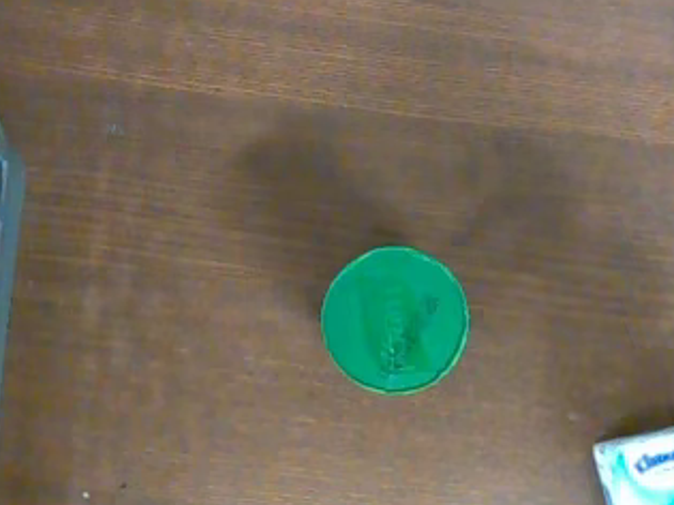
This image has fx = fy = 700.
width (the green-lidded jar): 6cm.
